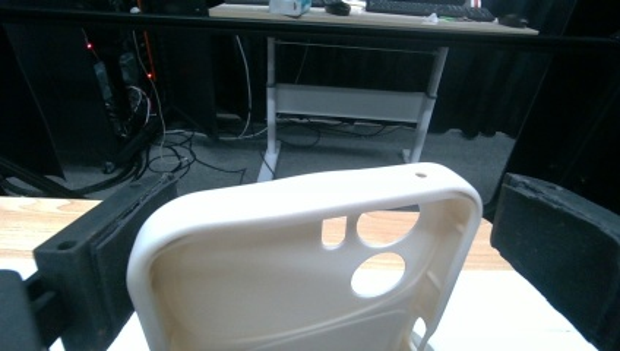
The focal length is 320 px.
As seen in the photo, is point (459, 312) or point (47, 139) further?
point (47, 139)

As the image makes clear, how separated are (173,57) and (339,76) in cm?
89.5

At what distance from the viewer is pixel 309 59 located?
5.482 ft

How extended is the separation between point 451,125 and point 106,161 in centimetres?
193.9

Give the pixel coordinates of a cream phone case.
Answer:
[307,256]

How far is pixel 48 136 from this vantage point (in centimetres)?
119.3

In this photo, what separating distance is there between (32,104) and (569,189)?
72.66 inches

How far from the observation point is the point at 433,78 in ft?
4.71

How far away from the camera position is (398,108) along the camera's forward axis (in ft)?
5.26

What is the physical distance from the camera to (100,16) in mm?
842

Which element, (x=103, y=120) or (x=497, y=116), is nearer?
(x=103, y=120)

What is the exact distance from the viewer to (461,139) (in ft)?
6.61

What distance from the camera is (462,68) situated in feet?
5.95

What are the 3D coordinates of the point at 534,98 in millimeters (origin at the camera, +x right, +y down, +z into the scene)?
(691, -235, 968)

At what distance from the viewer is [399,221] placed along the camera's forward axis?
0.34 metres

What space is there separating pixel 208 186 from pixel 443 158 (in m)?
1.28

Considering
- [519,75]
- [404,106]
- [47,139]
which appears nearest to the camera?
[47,139]

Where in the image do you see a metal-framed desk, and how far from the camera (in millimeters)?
(351,94), 1582 millimeters

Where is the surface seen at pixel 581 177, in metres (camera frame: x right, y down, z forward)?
(0.867, 0.008, 1.005)
